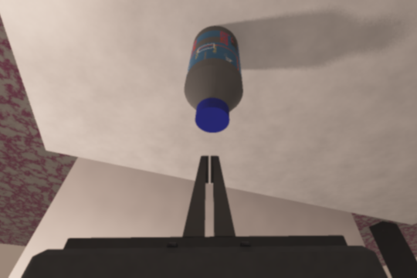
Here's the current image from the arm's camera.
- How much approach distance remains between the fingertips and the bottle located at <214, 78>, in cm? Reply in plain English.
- The fingertips would draw even with the bottle located at <214, 78> after a forward move of 7.4 centimeters.
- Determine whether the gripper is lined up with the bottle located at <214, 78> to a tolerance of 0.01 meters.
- No
